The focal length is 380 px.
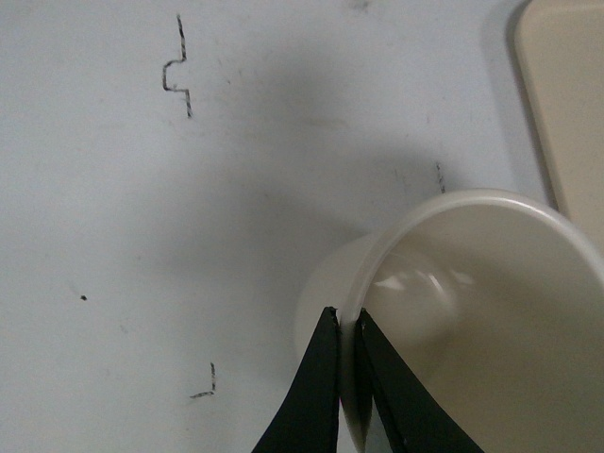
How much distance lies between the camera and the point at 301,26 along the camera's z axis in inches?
9.08

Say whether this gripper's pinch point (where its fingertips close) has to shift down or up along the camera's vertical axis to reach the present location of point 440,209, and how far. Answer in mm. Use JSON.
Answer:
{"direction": "up", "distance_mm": 28}

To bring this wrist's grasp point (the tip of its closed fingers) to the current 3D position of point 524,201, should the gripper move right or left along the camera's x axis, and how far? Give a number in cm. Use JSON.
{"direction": "right", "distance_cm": 5.4}

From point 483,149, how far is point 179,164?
172mm

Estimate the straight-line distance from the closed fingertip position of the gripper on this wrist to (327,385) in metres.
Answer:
0.03

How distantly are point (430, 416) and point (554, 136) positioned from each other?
0.21 metres

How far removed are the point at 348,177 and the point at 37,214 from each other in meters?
0.17

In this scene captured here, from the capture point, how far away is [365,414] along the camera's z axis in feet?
0.26

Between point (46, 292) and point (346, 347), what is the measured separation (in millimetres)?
178

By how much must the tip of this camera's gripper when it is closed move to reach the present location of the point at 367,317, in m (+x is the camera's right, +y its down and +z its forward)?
(0.007, 0.000, -0.008)

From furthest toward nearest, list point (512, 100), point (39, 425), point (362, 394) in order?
point (512, 100), point (39, 425), point (362, 394)

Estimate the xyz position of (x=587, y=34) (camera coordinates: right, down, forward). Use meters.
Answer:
(0.173, -0.120, 0.227)

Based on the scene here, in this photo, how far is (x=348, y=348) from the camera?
0.09 m

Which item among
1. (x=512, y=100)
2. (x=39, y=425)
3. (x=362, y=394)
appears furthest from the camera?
(x=512, y=100)

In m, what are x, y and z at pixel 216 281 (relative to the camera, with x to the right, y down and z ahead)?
(-0.044, 0.026, 0.197)

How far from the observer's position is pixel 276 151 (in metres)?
0.21

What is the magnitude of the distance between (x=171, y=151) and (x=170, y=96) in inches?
1.37

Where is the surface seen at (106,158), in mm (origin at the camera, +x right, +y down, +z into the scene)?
(-110, -42, 211)

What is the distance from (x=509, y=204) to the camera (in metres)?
0.10

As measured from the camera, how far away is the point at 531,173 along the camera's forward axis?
0.21 meters

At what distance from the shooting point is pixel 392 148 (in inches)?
8.42

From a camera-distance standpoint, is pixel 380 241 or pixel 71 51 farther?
pixel 71 51

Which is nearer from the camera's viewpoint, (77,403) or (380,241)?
(380,241)

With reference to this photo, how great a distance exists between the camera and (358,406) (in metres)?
0.09

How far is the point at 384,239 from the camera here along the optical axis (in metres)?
0.10

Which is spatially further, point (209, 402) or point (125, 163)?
point (125, 163)

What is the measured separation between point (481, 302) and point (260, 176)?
12.7 centimetres
